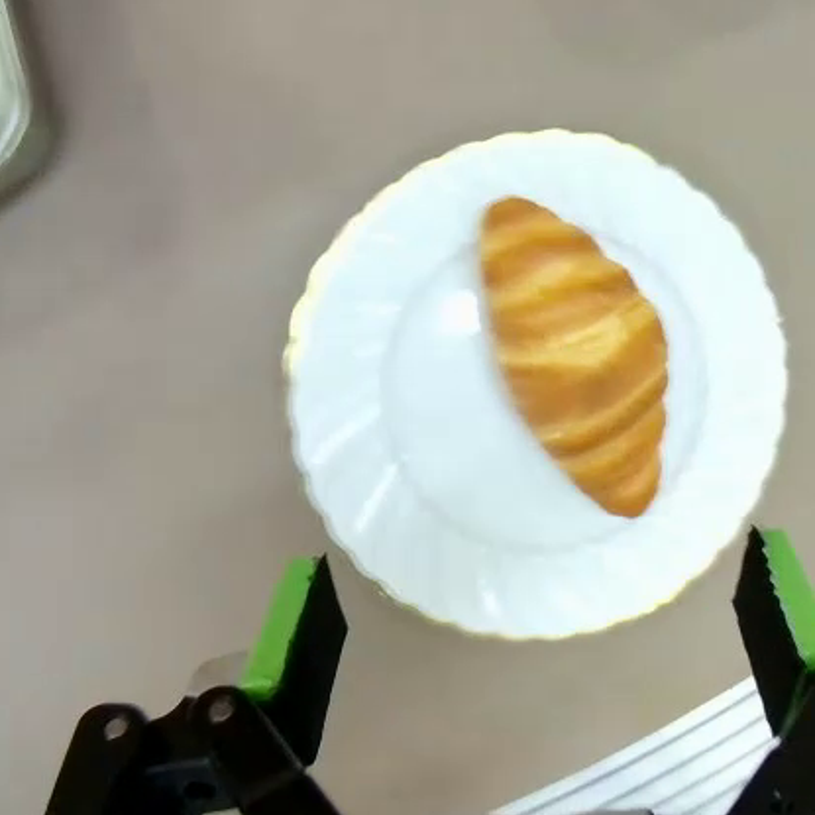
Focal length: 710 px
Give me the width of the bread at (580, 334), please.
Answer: 6.6 cm or so.
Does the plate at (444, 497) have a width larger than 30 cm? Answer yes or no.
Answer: no
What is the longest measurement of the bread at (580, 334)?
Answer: Roughly 14.1 cm.
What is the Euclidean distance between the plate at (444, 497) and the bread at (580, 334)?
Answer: Estimated: 9.6 cm.
